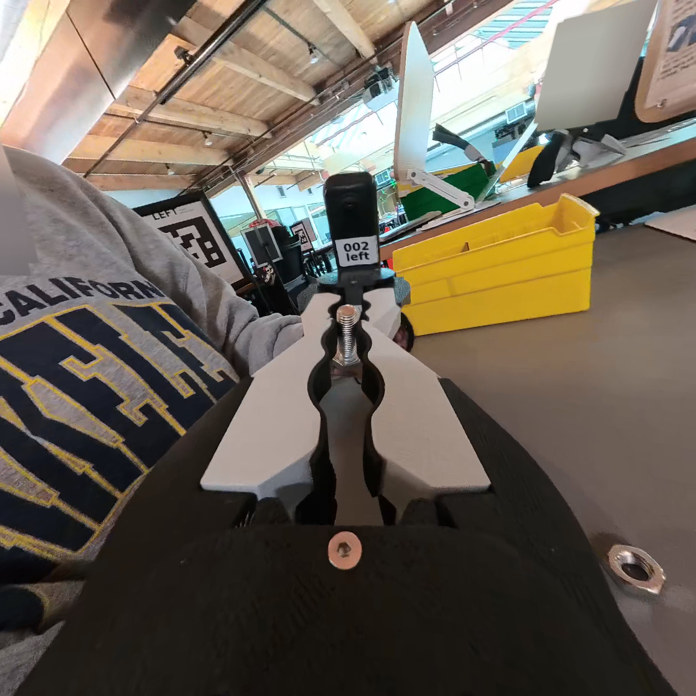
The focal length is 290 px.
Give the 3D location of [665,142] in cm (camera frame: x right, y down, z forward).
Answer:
(56.4, -36.5, 51.8)

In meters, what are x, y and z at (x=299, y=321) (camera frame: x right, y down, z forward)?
(-0.066, -0.036, 0.401)

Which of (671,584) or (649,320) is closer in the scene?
(671,584)

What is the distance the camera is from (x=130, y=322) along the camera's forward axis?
27.2cm

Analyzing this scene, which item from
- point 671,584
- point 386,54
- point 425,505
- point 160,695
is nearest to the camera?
point 160,695

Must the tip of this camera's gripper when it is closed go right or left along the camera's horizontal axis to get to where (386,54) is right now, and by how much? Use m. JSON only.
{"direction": "right", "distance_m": 0.619}

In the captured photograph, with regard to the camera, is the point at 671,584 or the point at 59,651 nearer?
the point at 59,651

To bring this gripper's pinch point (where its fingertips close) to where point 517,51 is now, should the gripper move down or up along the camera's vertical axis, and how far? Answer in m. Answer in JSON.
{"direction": "up", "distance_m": 4.766}

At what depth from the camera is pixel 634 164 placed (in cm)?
47.9

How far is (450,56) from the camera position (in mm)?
4934

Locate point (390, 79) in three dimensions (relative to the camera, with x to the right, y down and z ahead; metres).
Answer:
(0.683, -4.299, 4.683)

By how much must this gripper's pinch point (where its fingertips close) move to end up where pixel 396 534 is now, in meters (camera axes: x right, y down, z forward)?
(0.009, 0.046, -0.101)

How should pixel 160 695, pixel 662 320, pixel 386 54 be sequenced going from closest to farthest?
pixel 160 695 → pixel 662 320 → pixel 386 54

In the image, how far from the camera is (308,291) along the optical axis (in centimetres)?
26.1

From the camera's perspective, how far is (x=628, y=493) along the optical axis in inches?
6.00

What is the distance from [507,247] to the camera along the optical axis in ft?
1.023

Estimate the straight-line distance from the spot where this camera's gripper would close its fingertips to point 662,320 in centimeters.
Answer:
30.3

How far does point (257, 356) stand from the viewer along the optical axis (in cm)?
39.9

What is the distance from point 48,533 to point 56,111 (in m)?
3.876

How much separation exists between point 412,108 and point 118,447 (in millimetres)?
743

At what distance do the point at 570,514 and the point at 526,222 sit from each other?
51.6 cm

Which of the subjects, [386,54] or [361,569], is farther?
[386,54]

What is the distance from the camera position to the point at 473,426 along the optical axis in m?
0.079

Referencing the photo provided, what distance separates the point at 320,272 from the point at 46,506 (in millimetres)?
4669

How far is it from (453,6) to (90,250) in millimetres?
6628

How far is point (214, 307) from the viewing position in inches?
16.63

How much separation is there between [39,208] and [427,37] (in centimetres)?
649.2
